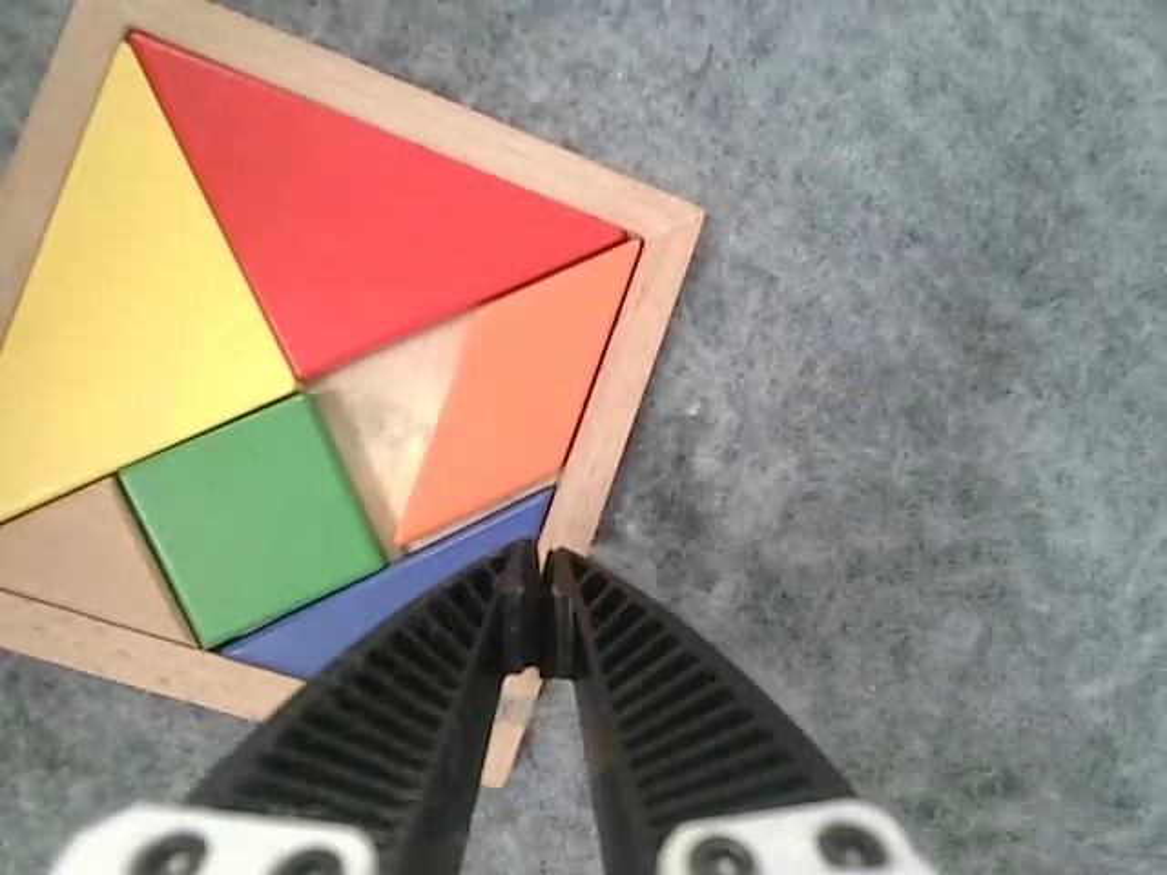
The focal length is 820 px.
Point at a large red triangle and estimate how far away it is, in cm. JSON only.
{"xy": [367, 237], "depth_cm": 15.3}
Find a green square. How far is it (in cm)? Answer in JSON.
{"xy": [248, 509], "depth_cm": 15.0}
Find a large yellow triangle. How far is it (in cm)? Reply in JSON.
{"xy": [139, 345], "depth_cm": 14.7}
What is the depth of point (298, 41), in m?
0.152
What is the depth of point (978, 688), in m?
0.182
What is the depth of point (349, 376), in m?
0.158
